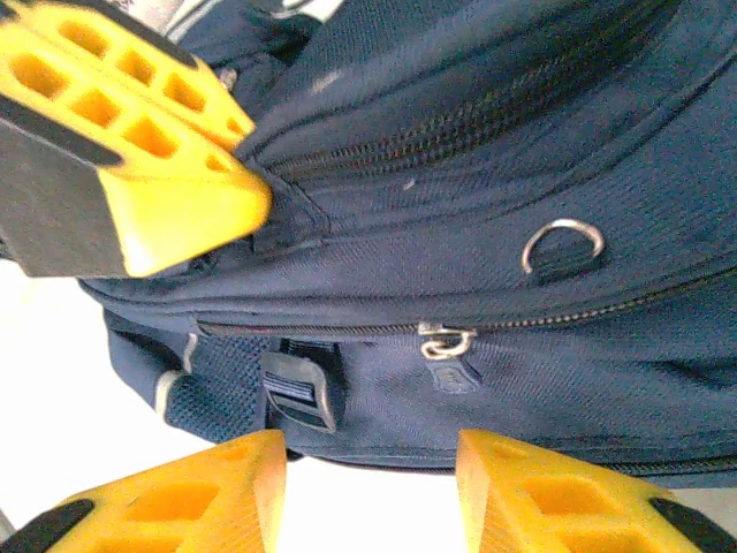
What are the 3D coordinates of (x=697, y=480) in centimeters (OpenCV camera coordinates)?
(8.5, 5.1, 11.5)

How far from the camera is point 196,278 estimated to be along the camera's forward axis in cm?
16.5

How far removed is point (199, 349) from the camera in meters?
0.233

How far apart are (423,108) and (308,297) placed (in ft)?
0.207

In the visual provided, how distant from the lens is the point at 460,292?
110mm

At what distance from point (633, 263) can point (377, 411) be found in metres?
0.102

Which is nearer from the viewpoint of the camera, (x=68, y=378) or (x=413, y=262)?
(x=413, y=262)

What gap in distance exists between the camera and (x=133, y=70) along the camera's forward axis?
4.52 inches

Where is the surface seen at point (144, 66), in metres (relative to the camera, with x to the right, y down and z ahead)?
(-0.057, -0.055, 0.114)

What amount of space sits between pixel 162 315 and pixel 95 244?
83mm

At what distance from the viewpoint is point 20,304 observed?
472 mm

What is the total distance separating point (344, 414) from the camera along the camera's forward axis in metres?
0.172

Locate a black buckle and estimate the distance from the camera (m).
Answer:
(302, 391), 0.169 m

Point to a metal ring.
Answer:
(561,244)

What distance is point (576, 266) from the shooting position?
9.7cm

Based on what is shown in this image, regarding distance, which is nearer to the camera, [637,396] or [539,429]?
[637,396]

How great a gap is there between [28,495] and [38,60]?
1.177ft

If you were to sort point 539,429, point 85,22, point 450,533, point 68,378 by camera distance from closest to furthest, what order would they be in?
1. point 85,22
2. point 539,429
3. point 450,533
4. point 68,378

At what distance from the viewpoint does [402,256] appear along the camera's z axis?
0.113 metres
